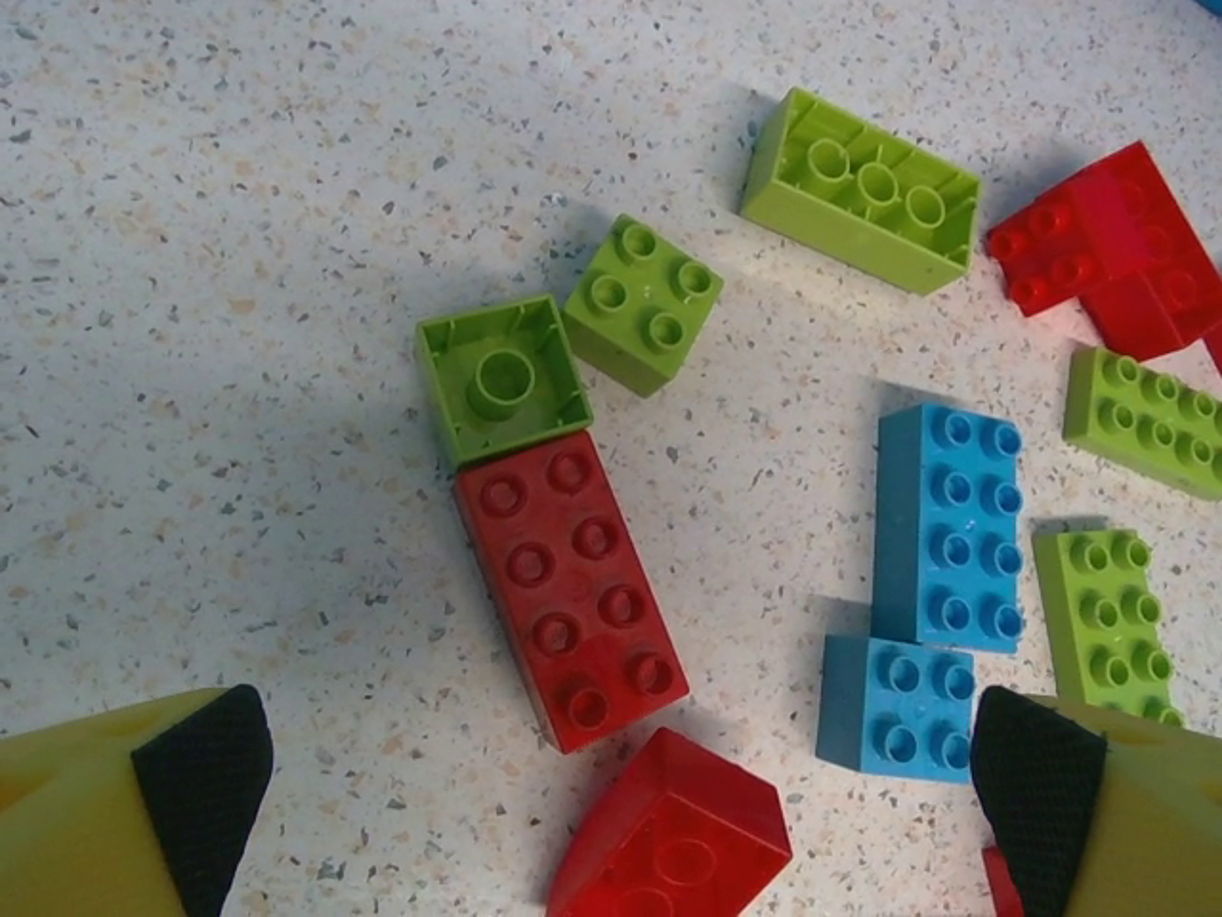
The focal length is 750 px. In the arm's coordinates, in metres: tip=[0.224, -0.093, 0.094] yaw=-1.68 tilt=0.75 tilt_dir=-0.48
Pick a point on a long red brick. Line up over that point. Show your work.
Long red brick: pixel (569, 589)
Where the gripper would land: (509, 683)
Error right in the picture ~ 0.010 m
Error up in the picture ~ 0.020 m
Picture right, in the arm's axes = (cos(yaw), sin(yaw)) = (cos(-1.68), sin(-1.68)) = (-0.109, -0.994)
Picture up, in the arm's axes = (-sin(yaw), cos(yaw)) = (0.994, -0.109)
Move = error right * picture right + error up * picture up = 0.010 * (-0.109, -0.994) + 0.020 * (0.994, -0.109) = (0.019, -0.012) m
New position = tip + move = (0.224, -0.093) + (0.019, -0.012) = (0.243, -0.105) m
Distance to move = sqrt(0.019**2 + (-0.012)**2) = 0.022 m
Already lined up (within 0.02 m)? 0.022 >= 0.02, so no
